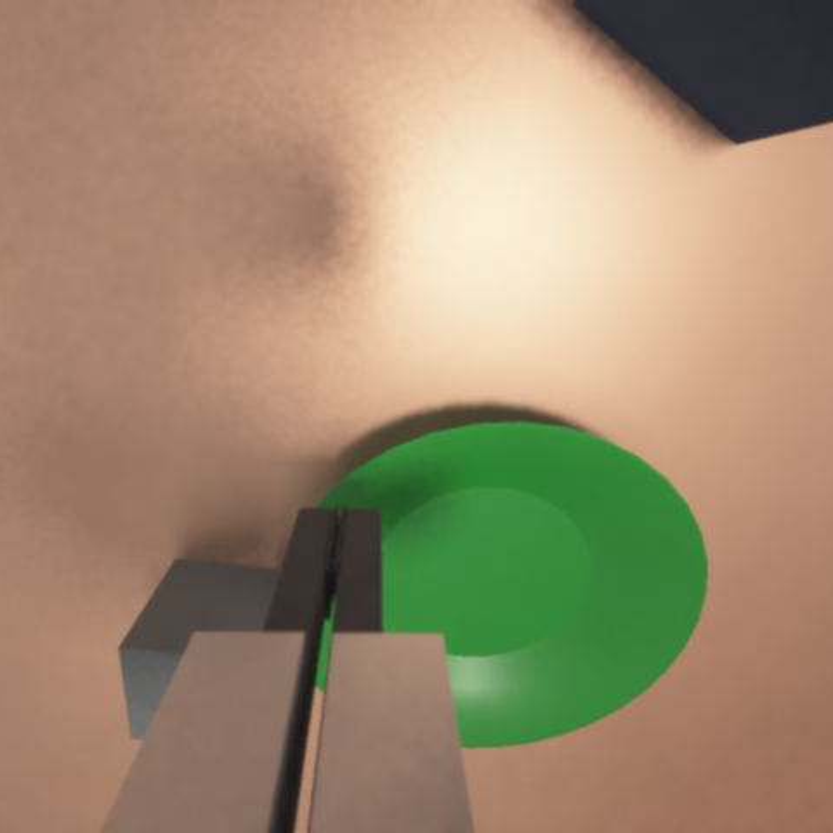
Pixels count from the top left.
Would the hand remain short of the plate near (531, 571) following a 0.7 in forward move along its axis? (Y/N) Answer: Y
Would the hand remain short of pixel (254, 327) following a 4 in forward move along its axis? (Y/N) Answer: N
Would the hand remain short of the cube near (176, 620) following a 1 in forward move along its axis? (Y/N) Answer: N
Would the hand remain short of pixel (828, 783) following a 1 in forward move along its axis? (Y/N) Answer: Y
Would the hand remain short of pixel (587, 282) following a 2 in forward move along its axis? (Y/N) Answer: N
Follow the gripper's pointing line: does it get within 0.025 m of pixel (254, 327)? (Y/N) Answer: N
